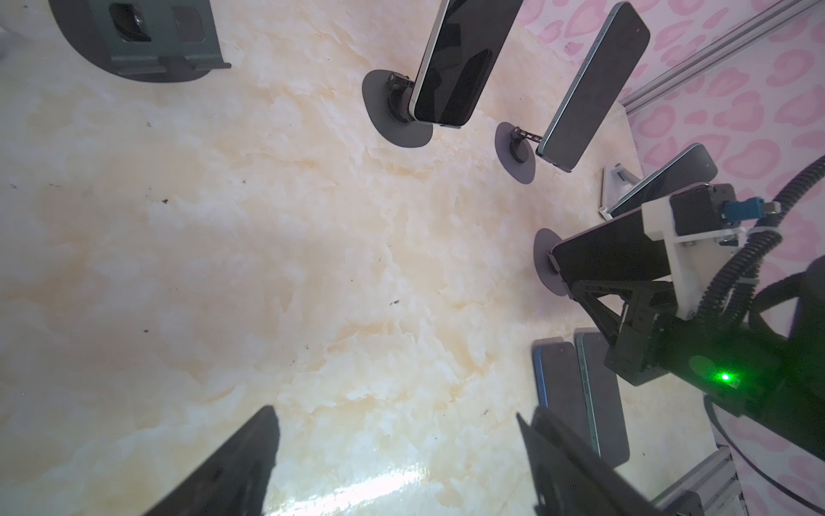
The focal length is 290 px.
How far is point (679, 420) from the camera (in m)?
0.47
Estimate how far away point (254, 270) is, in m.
0.20
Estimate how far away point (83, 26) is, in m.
0.18
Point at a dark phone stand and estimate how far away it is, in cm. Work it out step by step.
Position in the image: (385, 87)
Opposite edges: (378, 69), (411, 147)
Apparent size = √((411 − 378)² + (147 − 69)²) = 85 px
True size ≈ 8.3 cm
Distance from the camera = focal length × true size ÷ apparent size = 290 × 8.3 ÷ 85 = 28.3 cm
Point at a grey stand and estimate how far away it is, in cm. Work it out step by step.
Position in the image: (545, 241)
Opposite edges: (545, 228), (553, 293)
Apparent size = √((553 − 545)² + (293 − 228)²) = 65 px
True size ≈ 8.3 cm
Distance from the camera = focal length × true size ÷ apparent size = 290 × 8.3 ÷ 65 = 37.0 cm
